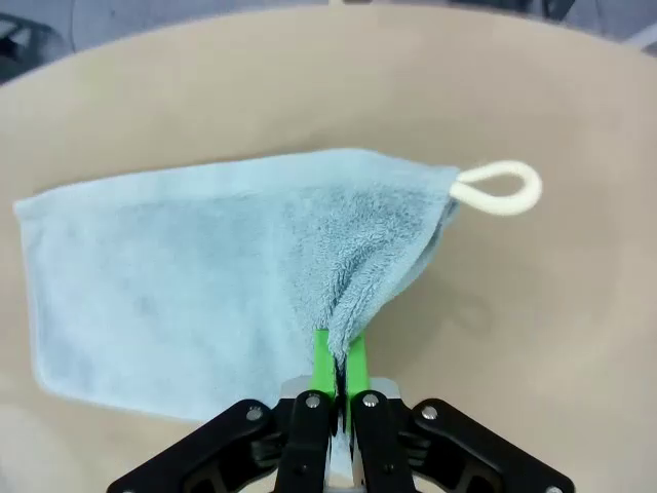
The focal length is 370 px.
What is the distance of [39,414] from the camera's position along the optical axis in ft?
0.892

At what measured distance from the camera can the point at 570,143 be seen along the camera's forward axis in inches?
8.07

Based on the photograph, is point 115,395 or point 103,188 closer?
point 103,188

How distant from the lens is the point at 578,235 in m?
0.213

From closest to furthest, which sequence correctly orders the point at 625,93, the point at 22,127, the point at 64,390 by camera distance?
the point at 625,93 < the point at 22,127 < the point at 64,390

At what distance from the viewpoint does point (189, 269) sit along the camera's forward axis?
234mm

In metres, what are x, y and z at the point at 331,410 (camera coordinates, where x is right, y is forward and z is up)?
(0.000, 0.105, -0.046)

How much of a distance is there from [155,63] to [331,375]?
0.235 metres

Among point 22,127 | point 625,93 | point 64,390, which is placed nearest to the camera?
point 625,93

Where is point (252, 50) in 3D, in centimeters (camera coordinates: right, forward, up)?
(-5.1, 21.2, 13.2)

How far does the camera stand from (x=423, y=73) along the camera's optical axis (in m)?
0.207

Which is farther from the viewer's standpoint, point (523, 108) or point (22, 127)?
point (22, 127)

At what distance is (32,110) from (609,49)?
47.1 cm

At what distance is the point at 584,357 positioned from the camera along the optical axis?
22.5cm

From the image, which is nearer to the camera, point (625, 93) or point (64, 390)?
point (625, 93)

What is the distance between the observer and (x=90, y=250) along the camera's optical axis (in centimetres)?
23.9

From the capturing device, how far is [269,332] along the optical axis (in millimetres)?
232

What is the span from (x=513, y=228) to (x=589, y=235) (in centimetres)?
6.3

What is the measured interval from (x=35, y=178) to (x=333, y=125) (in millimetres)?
249

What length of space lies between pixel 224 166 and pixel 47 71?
204 millimetres

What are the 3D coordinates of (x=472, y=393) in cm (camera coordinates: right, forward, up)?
(9.9, 23.4, -9.7)

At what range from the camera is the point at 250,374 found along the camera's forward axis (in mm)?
239

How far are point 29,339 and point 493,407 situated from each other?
40.0 cm
